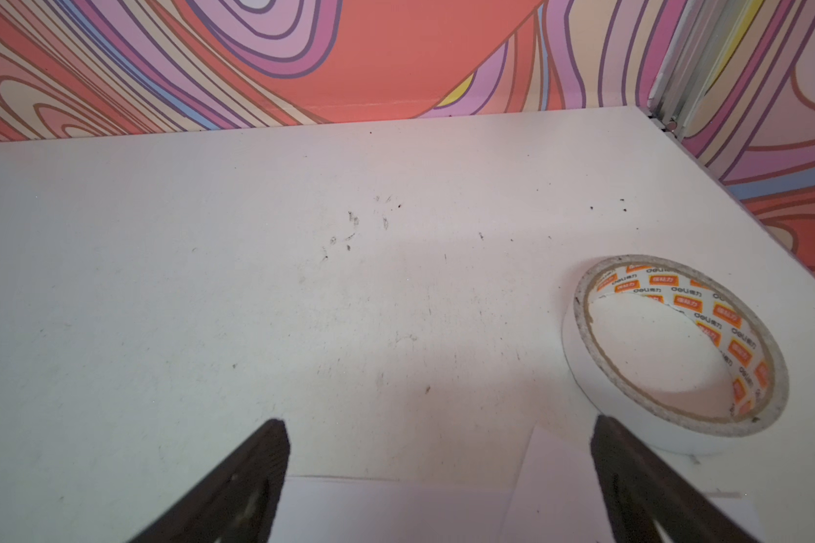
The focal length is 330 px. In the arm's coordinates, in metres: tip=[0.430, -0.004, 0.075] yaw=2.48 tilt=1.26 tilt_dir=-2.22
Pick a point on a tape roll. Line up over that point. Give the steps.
Tape roll: pixel (682, 432)
Spot straight below the gripper: (439, 490)
Offset right in the image: about 0.098 m
Offset up in the image: about 0.013 m
Image right, in the arm's axes = (cos(yaw), sin(yaw)) = (cos(2.48), sin(2.48)) = (-0.789, 0.614)
Image up, in the arm's axes = (-sin(yaw), cos(yaw)) = (-0.614, -0.789)
Move = offset right * image right + offset up * image up = 0.098 * (-0.789, 0.614) + 0.013 * (-0.614, -0.789) = (-0.085, 0.050) m
Goal = tip + move = (0.430, -0.004) + (-0.085, 0.050) = (0.345, 0.046) m
Distance to move = sqrt((-0.085)^2 + 0.050^2) = 0.099 m
Lined up before moving (within 0.02 m)? 0.099 >= 0.02, so no
